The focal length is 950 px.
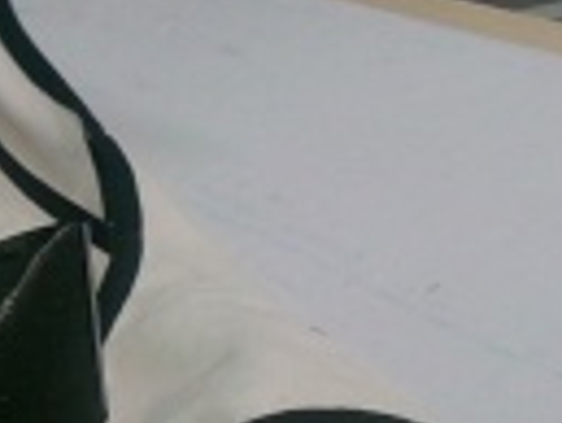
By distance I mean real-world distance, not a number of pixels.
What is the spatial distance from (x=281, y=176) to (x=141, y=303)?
9.4 centimetres

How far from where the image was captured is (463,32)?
18.76 inches

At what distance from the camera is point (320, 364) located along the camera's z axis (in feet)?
0.78

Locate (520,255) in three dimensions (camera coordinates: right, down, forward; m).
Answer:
(0.075, 0.014, 0.294)

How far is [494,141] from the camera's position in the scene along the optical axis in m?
0.36

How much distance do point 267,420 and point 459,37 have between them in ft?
1.01

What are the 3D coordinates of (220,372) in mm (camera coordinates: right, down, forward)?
(-15, 40, 232)

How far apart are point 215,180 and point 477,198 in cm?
9.4

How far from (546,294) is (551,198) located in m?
0.06

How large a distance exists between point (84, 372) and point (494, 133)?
0.28 meters

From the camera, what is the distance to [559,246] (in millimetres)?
296

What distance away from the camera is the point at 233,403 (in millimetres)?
220

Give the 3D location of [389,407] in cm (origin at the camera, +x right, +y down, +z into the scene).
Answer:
(2.7, 4.9, 23.3)

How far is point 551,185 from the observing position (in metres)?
0.33

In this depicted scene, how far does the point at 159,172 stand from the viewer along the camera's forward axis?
0.36 meters

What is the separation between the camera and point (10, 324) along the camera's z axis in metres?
0.09

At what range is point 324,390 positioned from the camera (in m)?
0.23
